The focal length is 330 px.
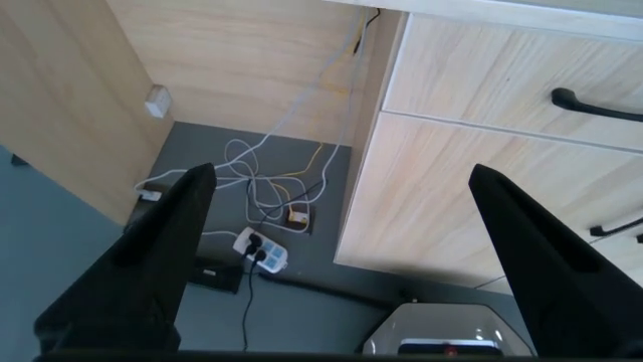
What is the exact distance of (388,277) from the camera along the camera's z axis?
1.036 metres

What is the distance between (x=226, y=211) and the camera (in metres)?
1.092

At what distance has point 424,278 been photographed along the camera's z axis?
987mm

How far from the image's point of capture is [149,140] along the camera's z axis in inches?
43.18

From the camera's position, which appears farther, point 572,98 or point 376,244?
point 376,244

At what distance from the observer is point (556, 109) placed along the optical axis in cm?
34.7

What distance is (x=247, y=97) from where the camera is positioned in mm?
1069

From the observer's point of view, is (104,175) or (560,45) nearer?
(560,45)

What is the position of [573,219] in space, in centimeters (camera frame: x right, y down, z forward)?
(40.5, 5.7, 54.7)

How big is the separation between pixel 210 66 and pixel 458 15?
857mm

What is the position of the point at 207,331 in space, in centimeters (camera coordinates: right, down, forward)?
(-32.4, 41.0, 93.7)

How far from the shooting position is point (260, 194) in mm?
1121

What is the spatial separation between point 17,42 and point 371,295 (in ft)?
3.350

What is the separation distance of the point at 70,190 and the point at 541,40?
1002 millimetres

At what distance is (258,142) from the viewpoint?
120.5 centimetres

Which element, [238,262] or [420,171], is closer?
[420,171]

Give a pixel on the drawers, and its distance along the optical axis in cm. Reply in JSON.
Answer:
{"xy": [502, 151], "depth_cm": 41.8}

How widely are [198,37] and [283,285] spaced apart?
73.4 cm
